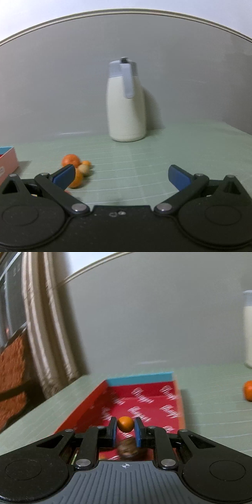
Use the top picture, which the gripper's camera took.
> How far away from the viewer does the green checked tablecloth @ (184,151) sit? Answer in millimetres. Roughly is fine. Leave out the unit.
377
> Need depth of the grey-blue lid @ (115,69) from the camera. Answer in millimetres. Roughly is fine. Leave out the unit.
447
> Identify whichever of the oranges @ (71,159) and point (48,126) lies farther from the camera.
point (48,126)
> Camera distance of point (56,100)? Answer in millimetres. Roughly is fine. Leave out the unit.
568
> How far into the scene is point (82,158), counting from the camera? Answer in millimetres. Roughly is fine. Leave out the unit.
381
